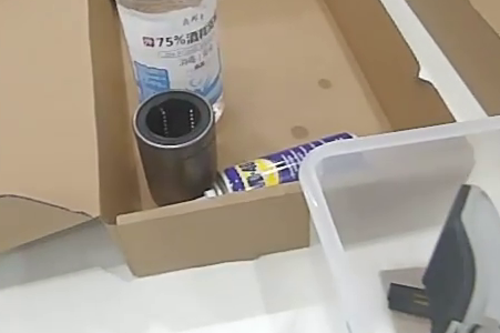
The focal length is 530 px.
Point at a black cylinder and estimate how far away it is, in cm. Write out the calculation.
Pixel: (179, 171)
Edges: (139, 154), (214, 137)
Size in the image = √((214 - 139)² + (154 - 137)²) = 77 px
Real size ≈ 4.7 cm
Distance from the camera = focal length × real size / size in the image = 530 × 4.7 / 77 = 32.4 cm
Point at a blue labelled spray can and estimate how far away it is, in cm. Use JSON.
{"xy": [277, 167], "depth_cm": 33.1}
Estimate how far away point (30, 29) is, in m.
0.431
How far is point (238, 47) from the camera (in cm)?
47.1
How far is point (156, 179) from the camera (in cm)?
34.5
